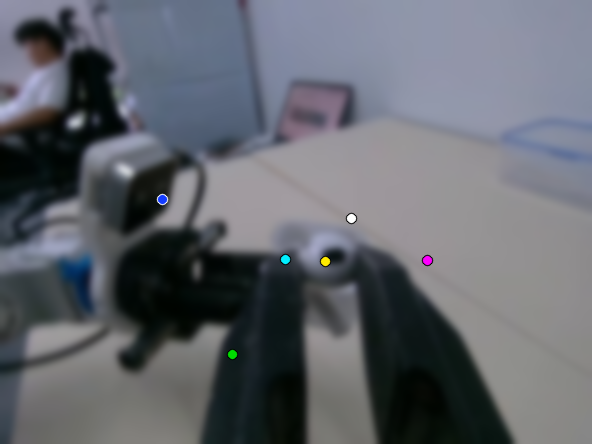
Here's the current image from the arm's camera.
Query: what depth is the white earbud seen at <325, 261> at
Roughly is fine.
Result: 4 inches
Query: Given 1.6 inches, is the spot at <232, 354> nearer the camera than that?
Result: no
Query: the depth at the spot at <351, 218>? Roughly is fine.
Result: 20 inches
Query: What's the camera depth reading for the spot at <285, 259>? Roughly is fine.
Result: 4 inches
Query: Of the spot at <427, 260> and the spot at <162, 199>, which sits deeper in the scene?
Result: the spot at <427, 260>
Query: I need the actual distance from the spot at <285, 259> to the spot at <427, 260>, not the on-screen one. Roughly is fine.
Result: 14 inches
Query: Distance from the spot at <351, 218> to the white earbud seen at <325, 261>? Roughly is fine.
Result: 16 inches
